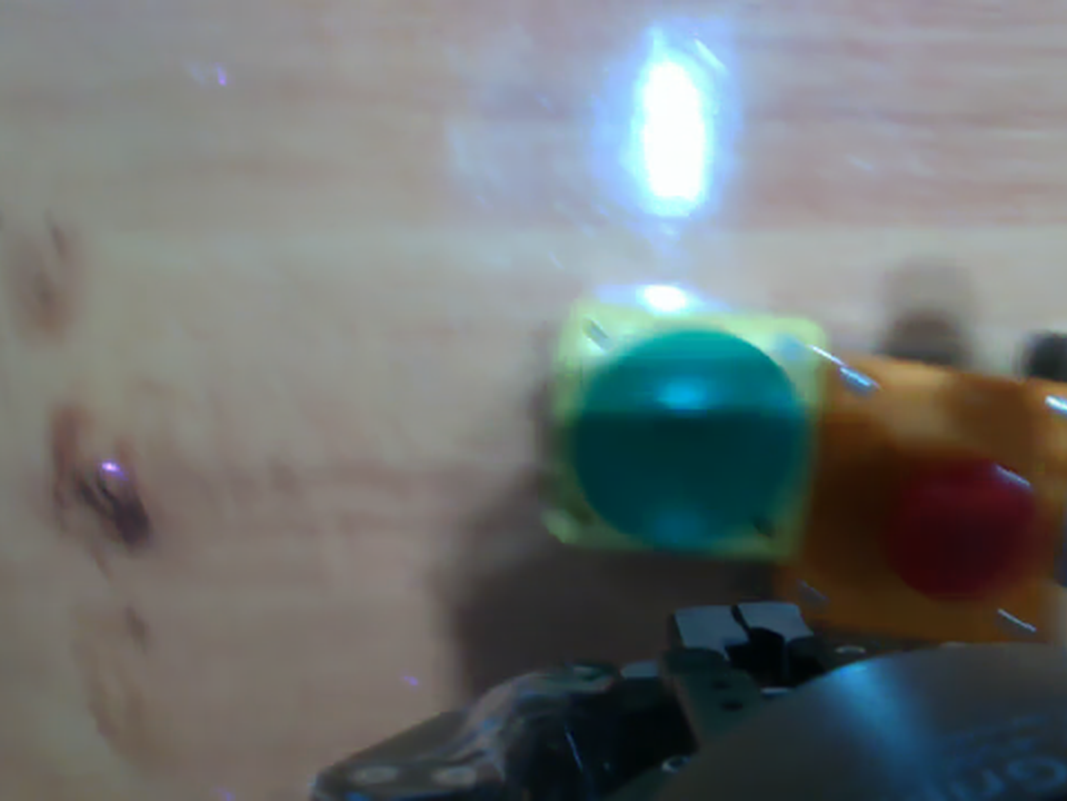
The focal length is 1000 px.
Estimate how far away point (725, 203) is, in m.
0.34
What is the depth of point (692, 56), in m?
0.33
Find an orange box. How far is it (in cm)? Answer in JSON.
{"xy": [939, 414], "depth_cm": 27.9}
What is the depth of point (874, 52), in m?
0.33
